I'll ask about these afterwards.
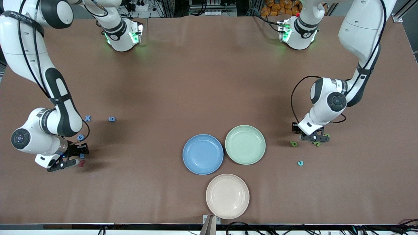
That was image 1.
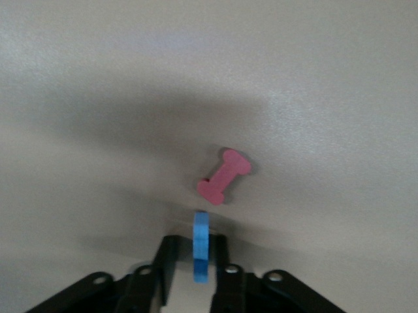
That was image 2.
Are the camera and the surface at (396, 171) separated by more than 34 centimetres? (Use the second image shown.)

no

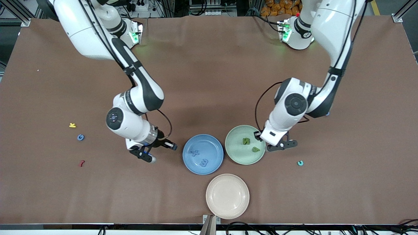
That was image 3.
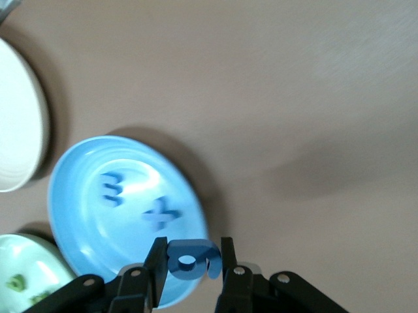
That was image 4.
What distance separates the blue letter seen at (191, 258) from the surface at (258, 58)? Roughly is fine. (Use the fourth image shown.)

around 16 centimetres

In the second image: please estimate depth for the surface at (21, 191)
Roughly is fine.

around 15 centimetres

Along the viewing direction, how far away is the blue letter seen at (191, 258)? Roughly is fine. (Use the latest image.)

around 16 centimetres

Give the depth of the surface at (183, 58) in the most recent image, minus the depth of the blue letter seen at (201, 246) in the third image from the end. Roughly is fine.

10 centimetres

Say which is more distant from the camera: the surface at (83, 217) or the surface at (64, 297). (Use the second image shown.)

the surface at (83, 217)

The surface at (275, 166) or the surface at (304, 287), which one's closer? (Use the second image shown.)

the surface at (304, 287)

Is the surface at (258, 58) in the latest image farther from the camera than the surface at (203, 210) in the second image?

yes

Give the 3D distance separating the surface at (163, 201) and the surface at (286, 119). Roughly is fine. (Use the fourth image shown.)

around 14 centimetres

